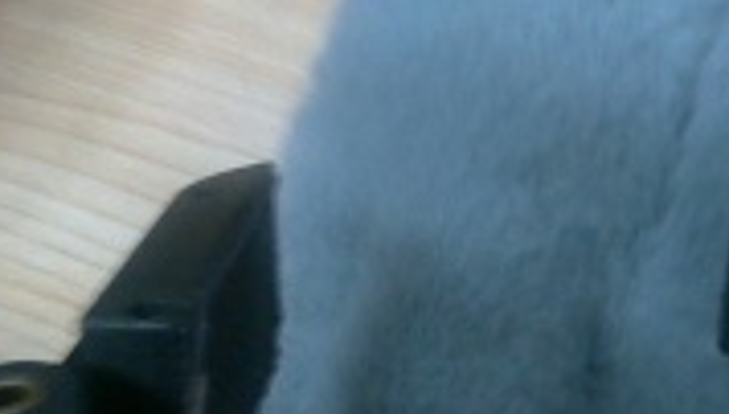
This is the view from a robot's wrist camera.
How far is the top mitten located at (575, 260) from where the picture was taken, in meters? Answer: 0.11 m.
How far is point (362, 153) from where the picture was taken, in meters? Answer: 0.13 m.
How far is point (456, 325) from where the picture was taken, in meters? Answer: 0.11 m.
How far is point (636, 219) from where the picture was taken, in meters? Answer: 0.11 m.
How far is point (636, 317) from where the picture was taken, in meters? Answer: 0.11 m.
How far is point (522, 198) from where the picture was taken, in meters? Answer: 0.12 m.
